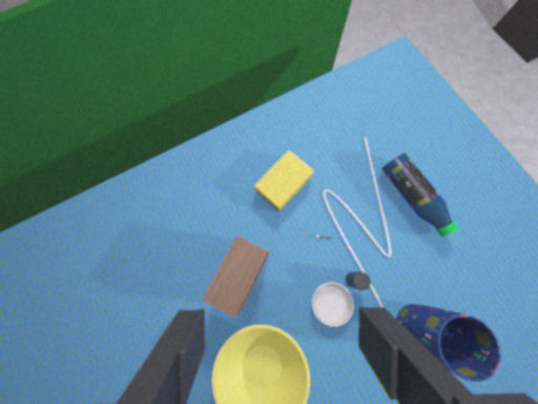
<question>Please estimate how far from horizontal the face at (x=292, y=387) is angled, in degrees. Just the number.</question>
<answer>50</answer>
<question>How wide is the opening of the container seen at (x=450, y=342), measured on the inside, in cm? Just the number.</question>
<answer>6.7</answer>
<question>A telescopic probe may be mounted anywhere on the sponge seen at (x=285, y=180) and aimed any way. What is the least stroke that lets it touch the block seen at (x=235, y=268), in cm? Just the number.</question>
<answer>7.5</answer>
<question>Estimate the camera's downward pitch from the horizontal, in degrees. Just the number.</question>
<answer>75</answer>
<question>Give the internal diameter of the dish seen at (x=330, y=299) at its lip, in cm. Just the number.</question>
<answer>6.3</answer>
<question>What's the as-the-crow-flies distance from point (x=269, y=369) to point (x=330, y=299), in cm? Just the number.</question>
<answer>14.6</answer>
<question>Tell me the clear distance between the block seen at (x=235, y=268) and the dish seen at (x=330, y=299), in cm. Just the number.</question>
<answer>9.5</answer>
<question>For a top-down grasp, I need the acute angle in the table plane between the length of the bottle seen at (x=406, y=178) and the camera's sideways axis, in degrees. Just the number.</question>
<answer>59</answer>
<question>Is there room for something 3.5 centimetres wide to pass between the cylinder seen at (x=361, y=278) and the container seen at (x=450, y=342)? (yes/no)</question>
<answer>Yes</answer>
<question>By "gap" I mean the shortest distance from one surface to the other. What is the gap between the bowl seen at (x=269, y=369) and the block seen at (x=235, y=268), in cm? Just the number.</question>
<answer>2.3</answer>
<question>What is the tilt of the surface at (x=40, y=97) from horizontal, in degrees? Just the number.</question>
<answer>90</answer>
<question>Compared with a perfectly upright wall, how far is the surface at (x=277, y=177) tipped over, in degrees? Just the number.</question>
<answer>90</answer>
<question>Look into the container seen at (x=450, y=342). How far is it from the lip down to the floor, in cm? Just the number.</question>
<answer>10.6</answer>
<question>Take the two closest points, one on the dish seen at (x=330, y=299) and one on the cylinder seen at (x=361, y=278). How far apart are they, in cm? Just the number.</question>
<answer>0.8</answer>
